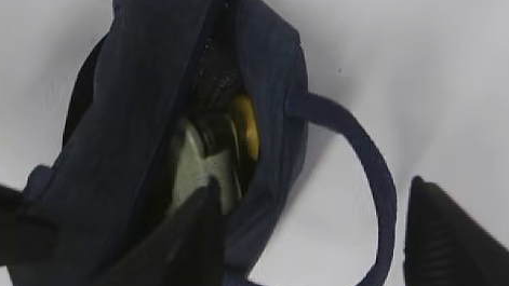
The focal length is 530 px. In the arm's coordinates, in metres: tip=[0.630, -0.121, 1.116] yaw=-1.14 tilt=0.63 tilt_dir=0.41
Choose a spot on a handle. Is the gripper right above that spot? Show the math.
Handle: pixel (321, 111)
Spot straight below the gripper: (303, 218)
Gap right in the image ≈ 0.008 m
Gap up in the image ≈ 0.053 m
Image right, in the arm's axes = (cos(yaw), sin(yaw)) = (cos(-1.14), sin(-1.14)) = (0.418, -0.909)
Image up, in the arm's axes = (-sin(yaw), cos(yaw)) = (0.909, 0.418)
Move = gap right × image right + gap up × image up = 0.008 × (0.418, -0.909) + 0.053 × (0.909, 0.418) = (0.052, 0.015) m
Target = tip + move = (0.630, -0.121) + (0.052, 0.015) = (0.682, -0.106) m
Length of the move = √(0.052² + 0.015²) = 0.054 m
Lined up (within 0.02 m)? 0.054 ≥ 0.02, so no
